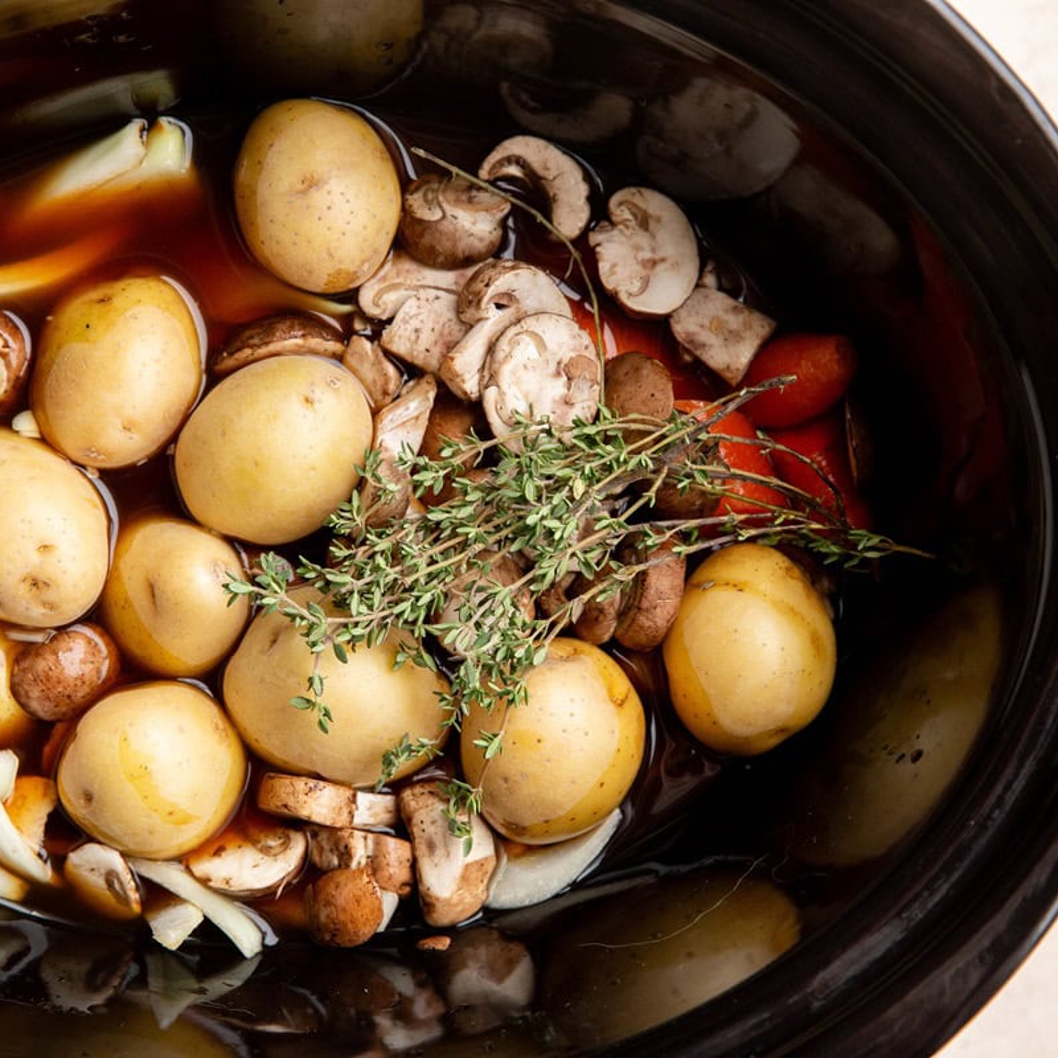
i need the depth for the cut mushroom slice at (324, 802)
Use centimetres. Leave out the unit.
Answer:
37.9
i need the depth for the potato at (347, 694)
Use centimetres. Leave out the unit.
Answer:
36.7
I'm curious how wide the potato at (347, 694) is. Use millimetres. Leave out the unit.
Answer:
40
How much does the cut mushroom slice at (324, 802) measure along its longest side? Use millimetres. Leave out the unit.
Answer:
34
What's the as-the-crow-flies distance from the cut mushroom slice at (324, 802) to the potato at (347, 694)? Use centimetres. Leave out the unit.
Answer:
3.0
